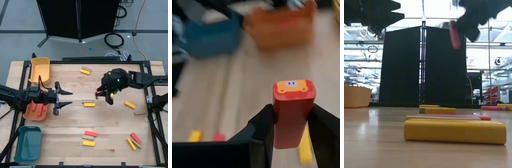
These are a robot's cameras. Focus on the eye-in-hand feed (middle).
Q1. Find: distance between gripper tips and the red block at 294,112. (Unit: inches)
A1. Around 0.7 in

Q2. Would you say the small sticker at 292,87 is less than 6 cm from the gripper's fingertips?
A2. Yes

